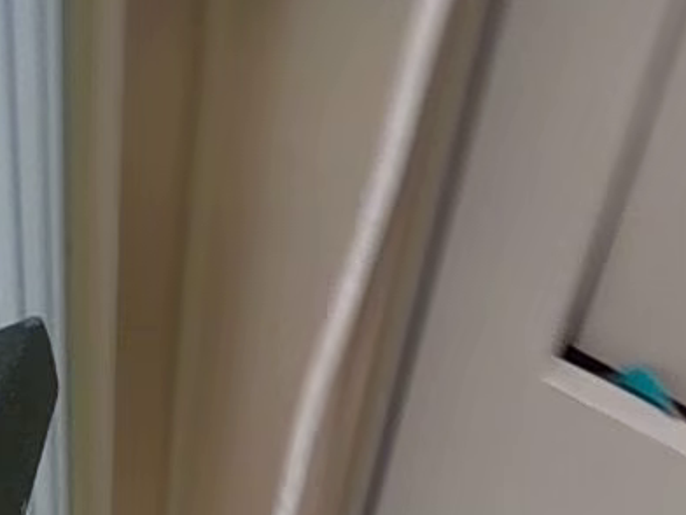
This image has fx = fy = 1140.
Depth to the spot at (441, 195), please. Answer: 15.5 inches.
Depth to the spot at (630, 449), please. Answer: 15.9 inches.
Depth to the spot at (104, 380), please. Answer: 16.1 inches.
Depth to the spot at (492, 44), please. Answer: 14.0 inches.
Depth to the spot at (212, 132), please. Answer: 14.3 inches.
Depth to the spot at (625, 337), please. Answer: 15.6 inches.
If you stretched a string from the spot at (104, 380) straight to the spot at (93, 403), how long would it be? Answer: 0.6 inches.
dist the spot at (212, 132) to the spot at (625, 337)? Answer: 6.3 inches.
